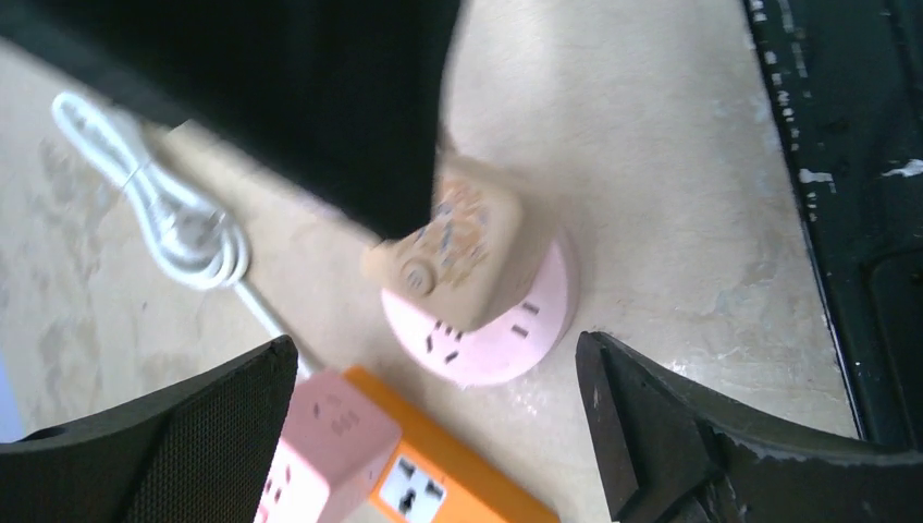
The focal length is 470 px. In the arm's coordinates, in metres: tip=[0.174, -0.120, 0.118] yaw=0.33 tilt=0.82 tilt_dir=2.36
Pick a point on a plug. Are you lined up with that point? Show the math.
Plug: pixel (341, 435)
Where the gripper would land if it went straight down: (473, 325)
Error right in the image ≈ -0.079 m
Error up in the image ≈ -0.069 m
Image right, in the arm's axes = (cos(yaw), sin(yaw)) = (cos(0.33), sin(0.33)) = (0.946, 0.324)
Image up, in the arm's axes = (-sin(yaw), cos(yaw)) = (-0.324, 0.946)
Move = error right · image right + error up · image up = -0.079 · (0.946, 0.324) + (-0.069) · (-0.324, 0.946) = (-0.052, -0.091) m
Goal = tip + move = (0.174, -0.120) + (-0.052, -0.091) = (0.122, -0.211) m
Length of the move = √((-0.052)² + (-0.091)²) = 0.105 m
Lined up (within 0.02 m)? 0.105 ≥ 0.02, so no
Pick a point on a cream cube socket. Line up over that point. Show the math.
Cream cube socket: pixel (463, 266)
Where the gripper would land if it went straight down: (473, 325)
Error right in the image ≈ -0.003 m
Error up in the image ≈ 0.021 m
Image right, in the arm's axes = (cos(yaw), sin(yaw)) = (cos(0.33), sin(0.33)) = (0.946, 0.324)
Image up, in the arm's axes = (-sin(yaw), cos(yaw)) = (-0.324, 0.946)
Move = error right · image right + error up · image up = -0.003 · (0.946, 0.324) + 0.021 · (-0.324, 0.946) = (-0.010, 0.019) m
Goal = tip + move = (0.174, -0.120) + (-0.010, 0.019) = (0.164, -0.101) m
Length of the move = √((-0.010)² + 0.019²) = 0.021 m
Lined up already (within 0.02 m)? 0.021 ≥ 0.02, so no
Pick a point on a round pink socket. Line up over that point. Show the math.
Round pink socket: pixel (485, 356)
Where the gripper would land if it went straight down: (473, 325)
Error right in the image ≈ -0.019 m (measured parallel to the ground, though from here the point appears right of the landing spot)
Error up in the image ≈ -0.033 m
Image right, in the arm's axes = (cos(yaw), sin(yaw)) = (cos(0.33), sin(0.33)) = (0.946, 0.324)
Image up, in the arm's axes = (-sin(yaw), cos(yaw)) = (-0.324, 0.946)
Move = error right · image right + error up · image up = -0.019 · (0.946, 0.324) + (-0.033) · (-0.324, 0.946) = (-0.007, -0.037) m
Goal = tip + move = (0.174, -0.120) + (-0.007, -0.037) = (0.167, -0.157) m
Length of the move = √((-0.007)² + (-0.037)²) = 0.038 m
Lined up already (within 0.02 m)? 0.038 ≥ 0.02, so no
